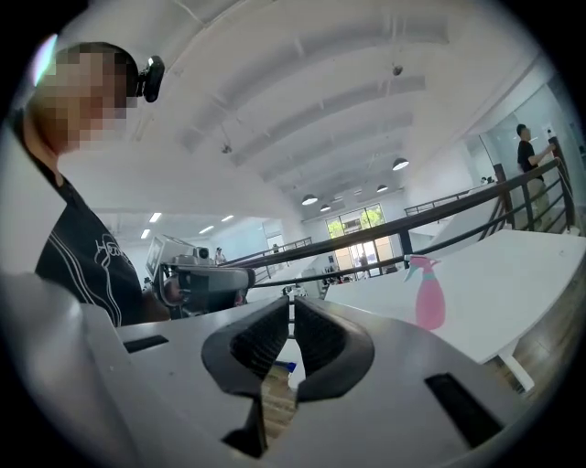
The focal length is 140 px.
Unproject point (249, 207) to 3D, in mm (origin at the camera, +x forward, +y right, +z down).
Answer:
(5018, -1663, -891)

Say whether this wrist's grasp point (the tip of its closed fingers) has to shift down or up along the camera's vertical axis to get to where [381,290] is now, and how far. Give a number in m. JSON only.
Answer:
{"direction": "down", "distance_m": 0.247}

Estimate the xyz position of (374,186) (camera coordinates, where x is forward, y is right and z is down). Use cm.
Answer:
(671.7, 436.7, -243.7)

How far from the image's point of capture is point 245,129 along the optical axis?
283.4cm

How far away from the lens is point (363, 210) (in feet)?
23.605

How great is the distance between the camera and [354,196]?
282.72 inches

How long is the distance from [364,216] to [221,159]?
716.9cm

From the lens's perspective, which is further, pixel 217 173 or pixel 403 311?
pixel 217 173

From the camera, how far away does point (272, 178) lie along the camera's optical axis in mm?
5361

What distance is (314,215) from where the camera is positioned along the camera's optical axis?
7946 millimetres

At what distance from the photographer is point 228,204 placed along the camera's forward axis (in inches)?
166.19

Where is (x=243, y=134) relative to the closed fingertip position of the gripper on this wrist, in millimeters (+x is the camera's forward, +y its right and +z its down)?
(2881, -1284, -2528)

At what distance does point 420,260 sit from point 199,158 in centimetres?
453.9

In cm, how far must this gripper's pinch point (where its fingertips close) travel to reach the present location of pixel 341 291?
77.7

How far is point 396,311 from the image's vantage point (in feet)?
1.348

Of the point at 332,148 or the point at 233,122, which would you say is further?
the point at 332,148

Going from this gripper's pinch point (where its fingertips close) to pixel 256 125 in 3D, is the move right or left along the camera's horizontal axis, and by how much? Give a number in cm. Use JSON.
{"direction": "left", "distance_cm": 89.9}

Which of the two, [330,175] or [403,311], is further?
[330,175]

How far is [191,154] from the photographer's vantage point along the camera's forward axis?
278.8 cm

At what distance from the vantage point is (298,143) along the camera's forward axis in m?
3.967

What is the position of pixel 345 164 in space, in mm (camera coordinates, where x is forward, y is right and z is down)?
(5445, 2251, -2938)

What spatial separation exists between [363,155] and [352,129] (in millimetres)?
1772

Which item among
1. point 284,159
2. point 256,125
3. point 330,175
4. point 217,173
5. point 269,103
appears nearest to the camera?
point 269,103

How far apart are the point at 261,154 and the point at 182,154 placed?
2.298 metres

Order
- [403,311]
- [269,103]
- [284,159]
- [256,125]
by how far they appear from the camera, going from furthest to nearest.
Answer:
[284,159] > [256,125] > [269,103] > [403,311]

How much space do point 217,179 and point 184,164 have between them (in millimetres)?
1088

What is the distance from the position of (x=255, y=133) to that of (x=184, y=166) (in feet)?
6.662
